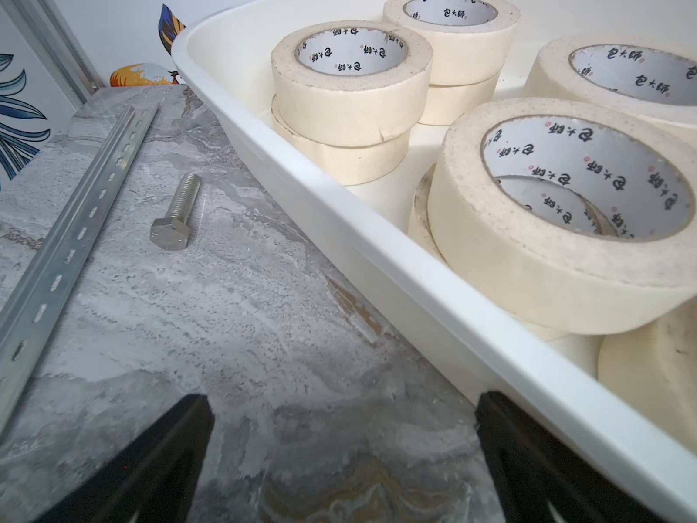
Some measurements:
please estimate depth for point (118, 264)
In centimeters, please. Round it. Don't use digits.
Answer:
nineteen centimetres
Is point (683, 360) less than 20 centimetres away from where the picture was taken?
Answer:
yes
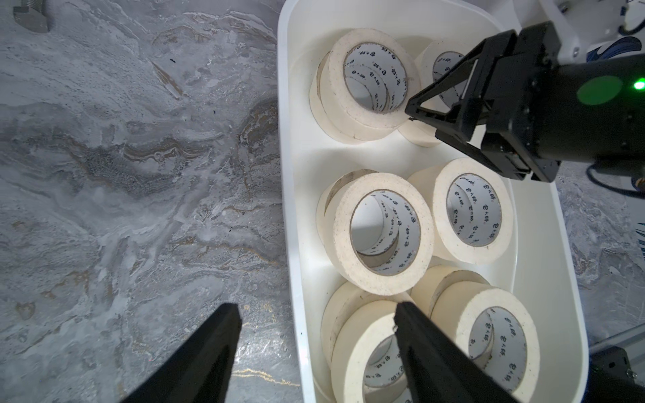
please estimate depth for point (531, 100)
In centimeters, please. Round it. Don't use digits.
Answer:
fourteen centimetres
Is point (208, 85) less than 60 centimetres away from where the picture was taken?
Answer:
yes
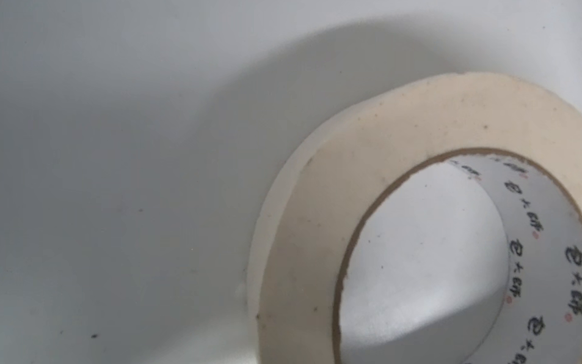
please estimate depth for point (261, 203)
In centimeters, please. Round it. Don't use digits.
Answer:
thirteen centimetres
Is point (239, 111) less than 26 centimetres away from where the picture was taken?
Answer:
yes
